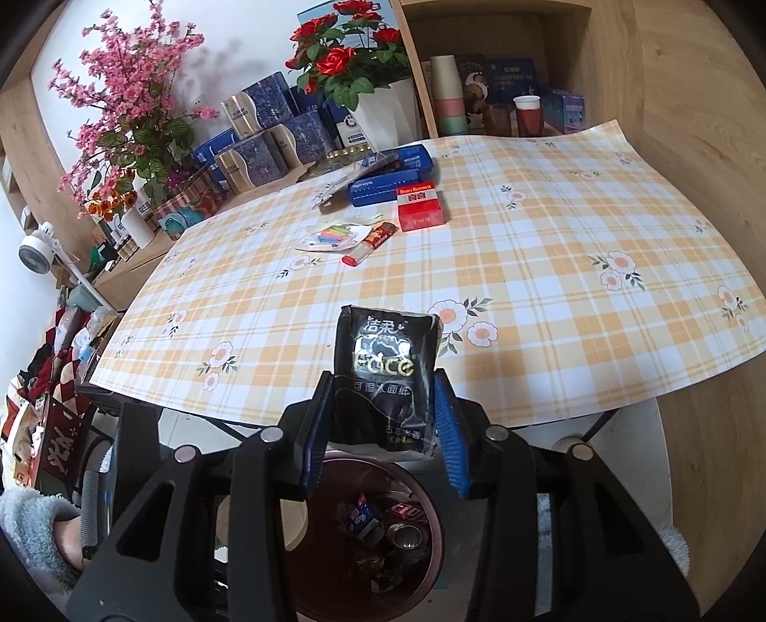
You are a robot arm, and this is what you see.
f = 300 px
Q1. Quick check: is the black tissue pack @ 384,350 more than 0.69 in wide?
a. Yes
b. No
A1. a.

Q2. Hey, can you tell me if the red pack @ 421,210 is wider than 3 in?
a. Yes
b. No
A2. b.

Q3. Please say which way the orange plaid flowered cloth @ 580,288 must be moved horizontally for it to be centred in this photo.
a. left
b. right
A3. a.

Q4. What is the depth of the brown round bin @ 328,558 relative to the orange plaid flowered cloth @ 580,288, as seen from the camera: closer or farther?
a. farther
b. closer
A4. a.

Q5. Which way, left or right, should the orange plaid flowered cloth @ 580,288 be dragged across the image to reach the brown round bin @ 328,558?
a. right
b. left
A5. b.

